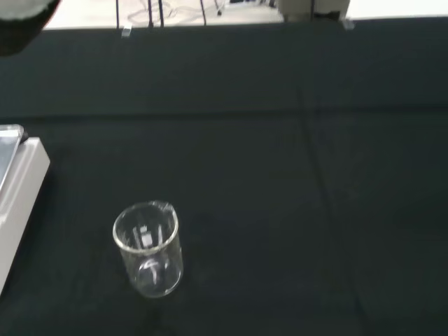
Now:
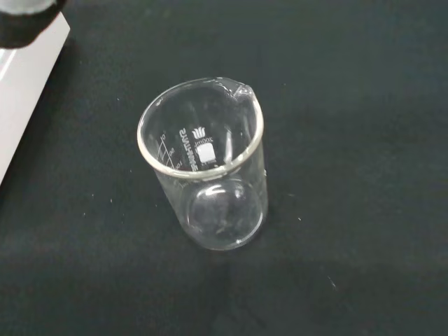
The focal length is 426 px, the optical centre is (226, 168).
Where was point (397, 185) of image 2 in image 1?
[252, 253]
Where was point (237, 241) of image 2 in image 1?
[165, 291]
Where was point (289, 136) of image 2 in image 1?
[194, 228]
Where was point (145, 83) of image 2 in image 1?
[104, 197]
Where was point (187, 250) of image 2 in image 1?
[135, 298]
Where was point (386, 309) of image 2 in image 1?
[244, 319]
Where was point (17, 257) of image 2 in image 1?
[29, 310]
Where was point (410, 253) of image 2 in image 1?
[257, 289]
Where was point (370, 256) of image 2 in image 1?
[237, 293]
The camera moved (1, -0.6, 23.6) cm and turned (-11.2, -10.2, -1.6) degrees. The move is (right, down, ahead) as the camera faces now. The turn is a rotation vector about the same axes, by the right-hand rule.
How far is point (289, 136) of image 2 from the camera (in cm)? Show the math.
Match in image 1: (194, 228)
Lens distortion: small
With the camera's turn undone = (194, 228) rotated by (11.2, 10.2, 1.6) degrees = (270, 144)
Parallax in x = 270 - 289 = -19 px
Pixels from centre = 270 - 226 = 44 px
Depth = (focal length * move right - pixels from centre * move ahead) / parallax = (426 * 1 - 44 * 23.6) / (-19) = (426 - 1038.4) / (-19) = -612.4 / (-19) = 32.2 cm
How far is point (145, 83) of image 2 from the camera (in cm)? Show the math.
Match in image 1: (104, 197)
Lens distortion: small
With the camera's turn undone = (104, 197) rotated by (11.2, 10.2, 1.6) degrees = (183, 111)
Parallax in x = 183 - 145 = 38 px
Pixels from centre = 183 - 226 = -43 px
Depth = (focal length * move right - pixels from centre * move ahead) / parallax = (426 * 1 - (-43) * 23.6) / 38 = (426 - (-1014.8)) / 38 = 1440.8 / 38 = 37.9 cm
